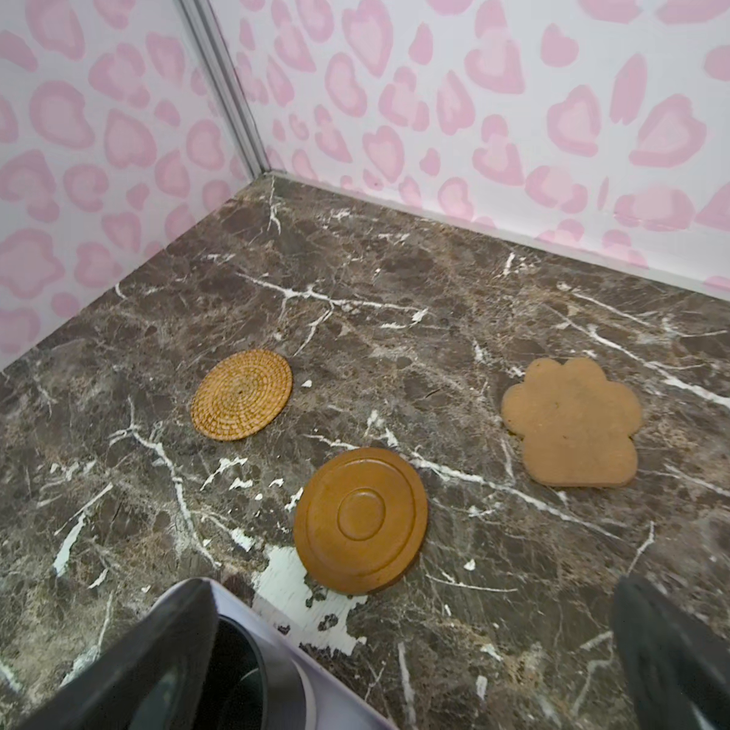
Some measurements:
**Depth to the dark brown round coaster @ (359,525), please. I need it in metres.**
0.330 m.

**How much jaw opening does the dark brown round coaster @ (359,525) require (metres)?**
0.106 m.

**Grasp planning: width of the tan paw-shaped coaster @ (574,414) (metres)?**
0.114 m.

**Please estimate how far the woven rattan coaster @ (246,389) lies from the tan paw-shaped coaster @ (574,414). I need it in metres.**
0.324 m.

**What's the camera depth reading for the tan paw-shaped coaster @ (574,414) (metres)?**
0.361 m.

